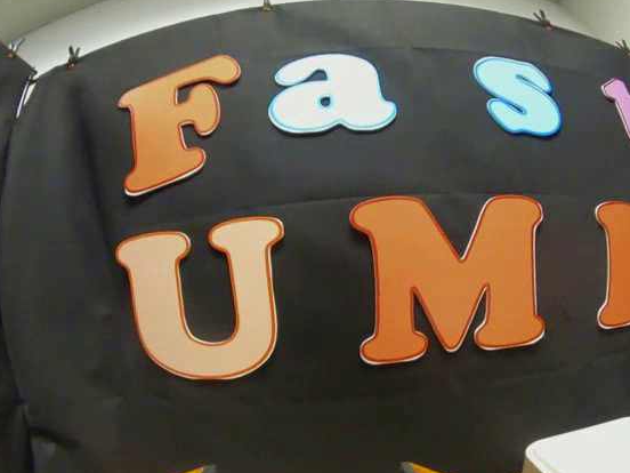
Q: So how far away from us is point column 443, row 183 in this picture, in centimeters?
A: 65.0 centimeters
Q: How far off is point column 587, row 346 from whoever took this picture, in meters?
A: 0.565 meters
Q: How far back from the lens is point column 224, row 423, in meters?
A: 0.567 meters
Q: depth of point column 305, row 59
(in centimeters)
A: 73.2 centimeters
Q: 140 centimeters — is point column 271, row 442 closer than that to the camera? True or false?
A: true
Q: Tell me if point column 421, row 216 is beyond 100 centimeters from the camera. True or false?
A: false
